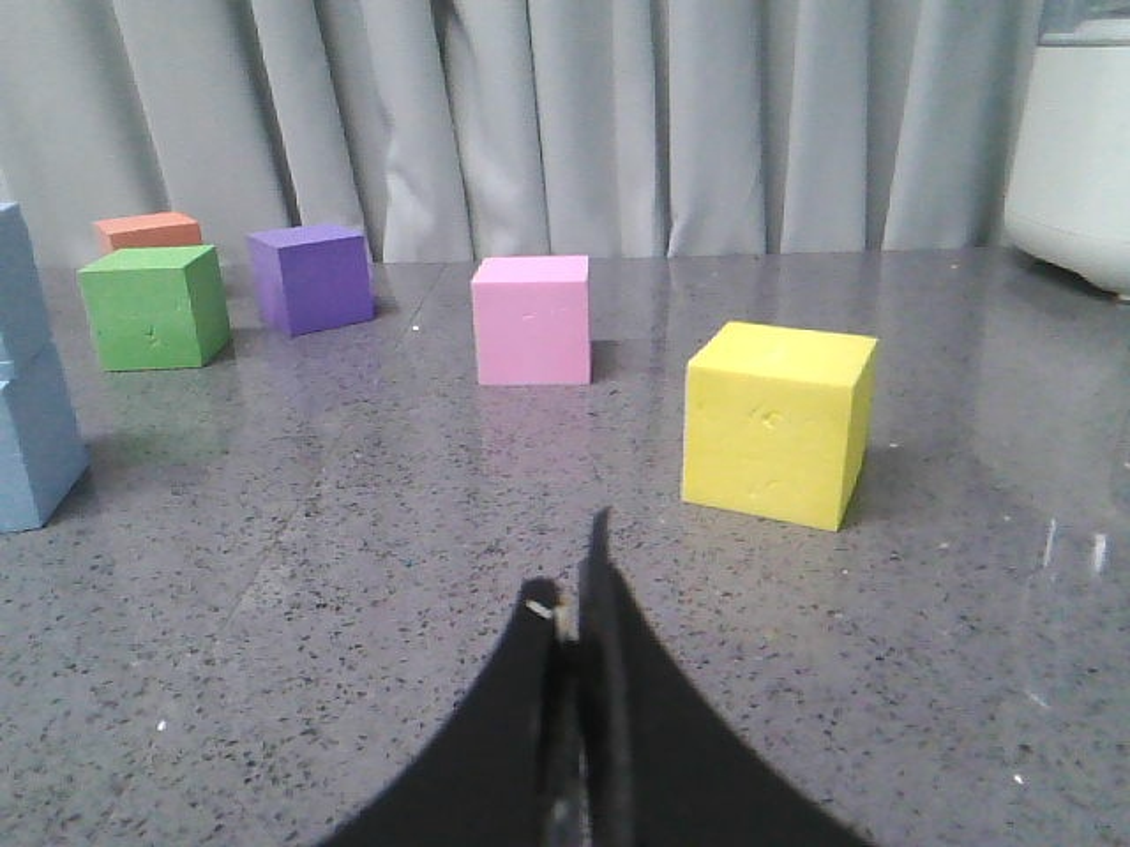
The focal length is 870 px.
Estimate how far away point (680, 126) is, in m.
0.724
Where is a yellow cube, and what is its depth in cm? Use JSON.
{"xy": [779, 426], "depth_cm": 32.4}
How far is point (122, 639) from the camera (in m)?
0.280
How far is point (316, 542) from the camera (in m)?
0.333
